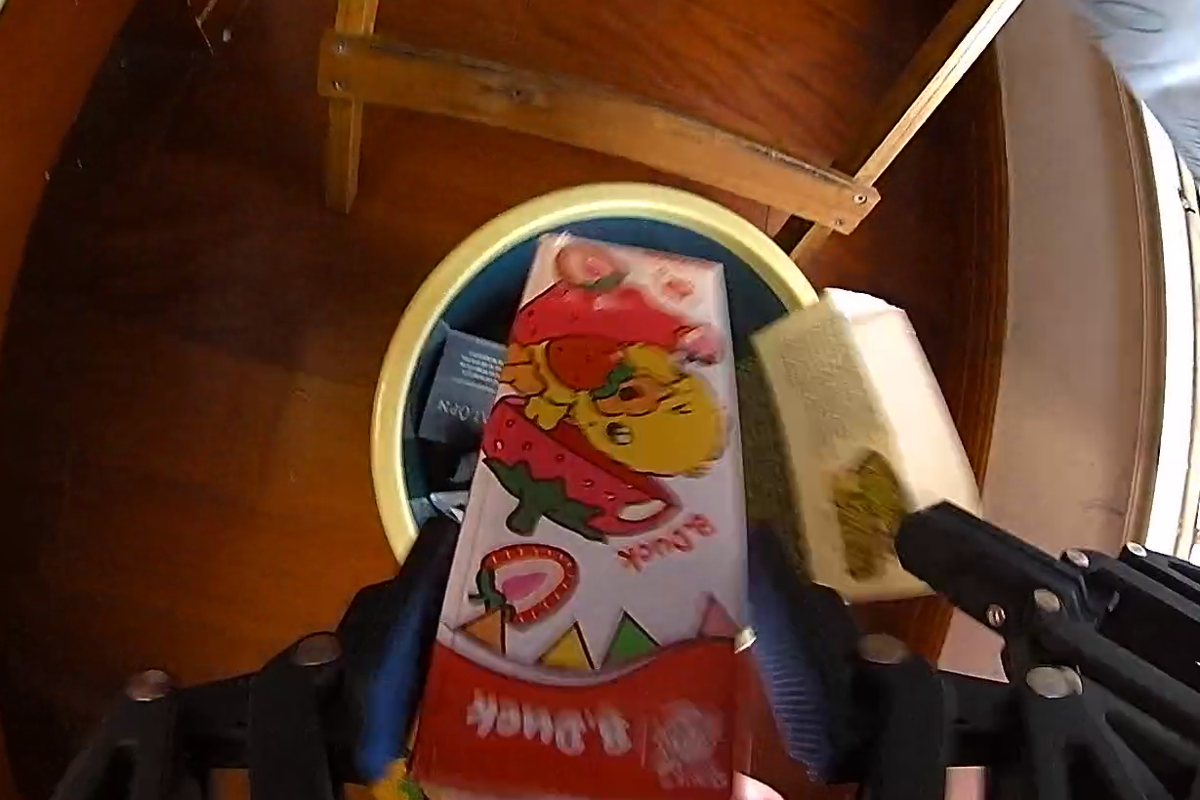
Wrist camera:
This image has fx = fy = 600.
Prompt: Could you tell me the width of the strawberry drink carton near <583, 674>? Reply in plain English.
Response: About 4.8 cm across.

Prompt: How do the round bin near <627, 211> and the strawberry drink carton near <583, 674> compare, which is closer to the camera? Reply in plain English.
Response: That's the strawberry drink carton.

Prompt: What is the true 3D distance from the round bin near <627, 211> to the strawberry drink carton near <583, 674>? Reply in plain English.
Response: Estimated: 23.9 cm.

